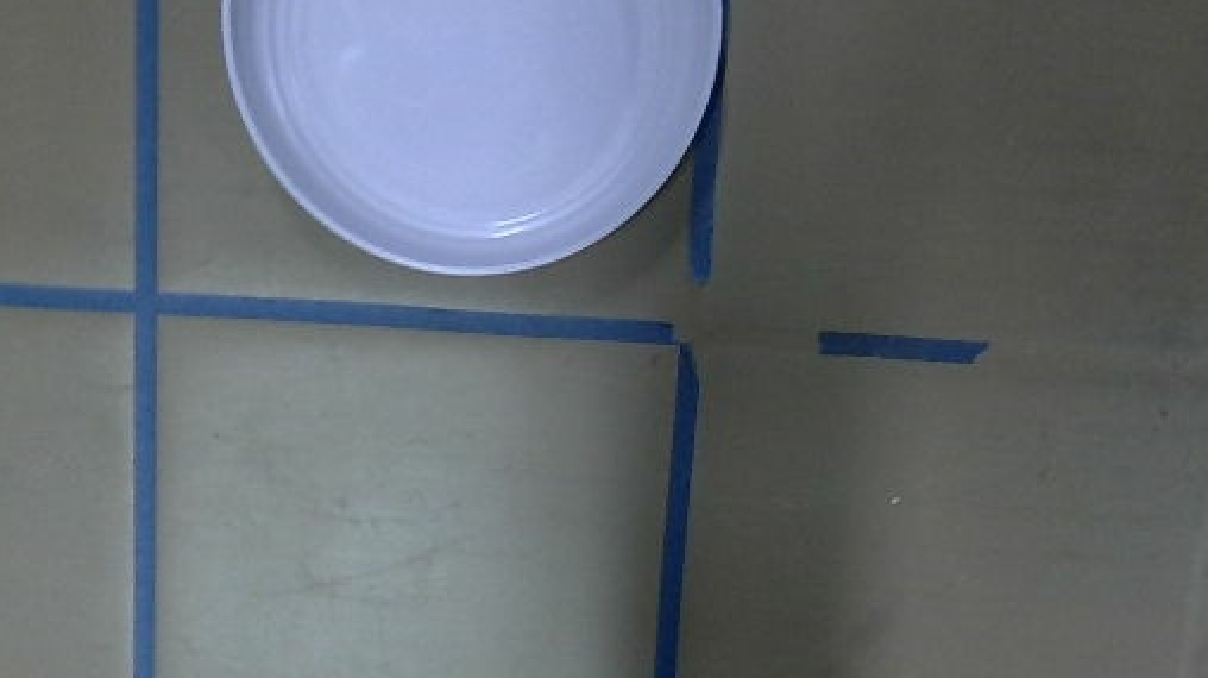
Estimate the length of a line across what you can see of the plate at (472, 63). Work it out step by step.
Real size ≈ 19.8 cm
Opposite edges: (229, 77), (712, 77)
Apparent size = 712 - 229 = 483 px
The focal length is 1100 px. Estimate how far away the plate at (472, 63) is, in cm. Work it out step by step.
Depth = focal length * real size / apparent size = 1100 * 19.8 / 483 = 45.1 cm
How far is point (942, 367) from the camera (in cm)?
48.9
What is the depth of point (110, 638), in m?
0.513
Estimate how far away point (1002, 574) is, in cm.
50.4
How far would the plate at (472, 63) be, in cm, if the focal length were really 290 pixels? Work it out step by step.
Depth = focal length * real size / apparent size = 290 * 19.8 / 483 = 11.9 cm
